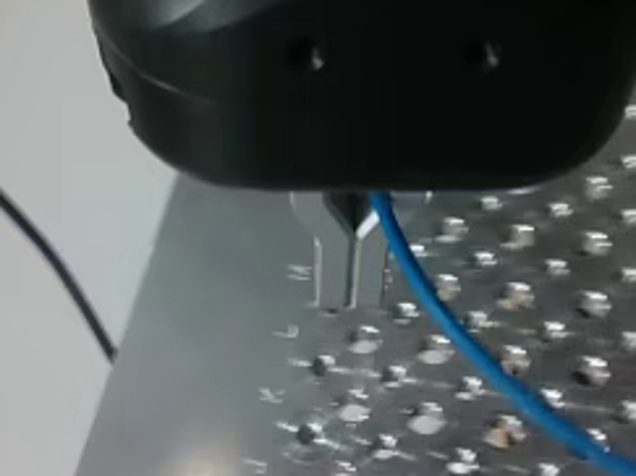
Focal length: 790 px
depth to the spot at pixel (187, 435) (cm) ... 21.9
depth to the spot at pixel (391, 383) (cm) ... 22.1
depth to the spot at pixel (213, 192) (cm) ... 26.3
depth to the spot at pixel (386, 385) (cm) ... 22.1
